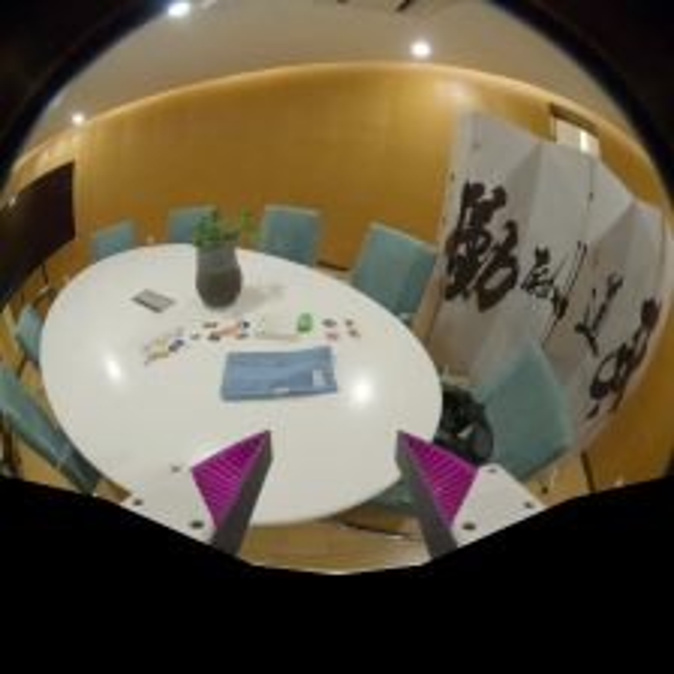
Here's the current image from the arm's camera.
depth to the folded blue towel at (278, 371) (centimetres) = 77.0
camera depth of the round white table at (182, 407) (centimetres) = 63.0
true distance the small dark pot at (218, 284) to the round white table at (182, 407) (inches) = 20.3
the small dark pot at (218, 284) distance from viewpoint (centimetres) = 94.7
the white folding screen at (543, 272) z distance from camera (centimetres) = 107.0
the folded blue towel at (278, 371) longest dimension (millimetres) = 328
